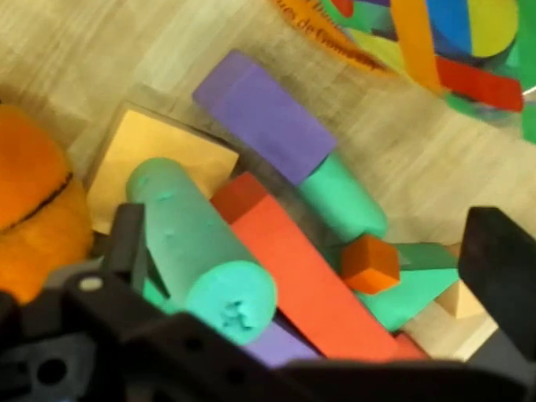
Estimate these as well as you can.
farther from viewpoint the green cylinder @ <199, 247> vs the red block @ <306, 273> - the red block
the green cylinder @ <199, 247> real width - 36 millimetres
